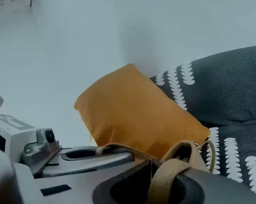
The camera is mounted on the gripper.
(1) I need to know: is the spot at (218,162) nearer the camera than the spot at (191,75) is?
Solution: Yes.
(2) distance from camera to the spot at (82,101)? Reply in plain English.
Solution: 15.3 in or so.
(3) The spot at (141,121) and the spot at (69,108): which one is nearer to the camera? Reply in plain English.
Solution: The spot at (141,121) is nearer.
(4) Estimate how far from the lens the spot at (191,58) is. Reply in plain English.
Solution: 13.0 in.
